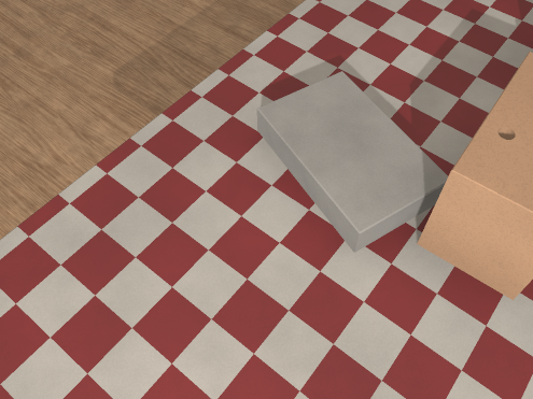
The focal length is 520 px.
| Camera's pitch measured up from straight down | 33° |
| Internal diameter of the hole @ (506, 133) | 0.8 centimeters |
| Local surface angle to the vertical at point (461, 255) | 0° |
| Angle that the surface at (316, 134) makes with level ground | 0° |
